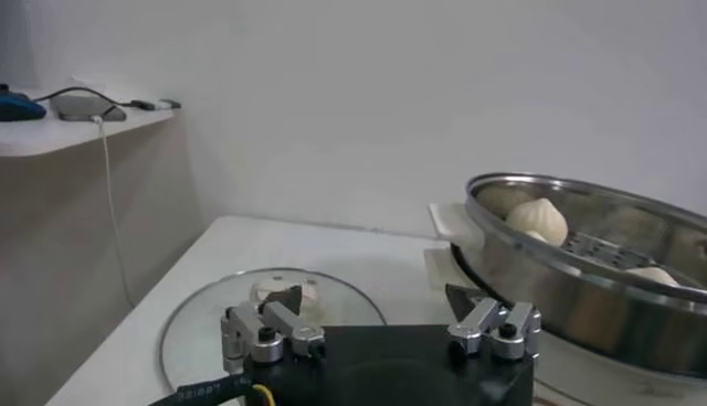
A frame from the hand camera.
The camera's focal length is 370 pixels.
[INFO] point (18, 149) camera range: 0.391m.
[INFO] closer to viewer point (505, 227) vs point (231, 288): Point (505, 227).
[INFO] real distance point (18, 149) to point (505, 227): 0.508m.
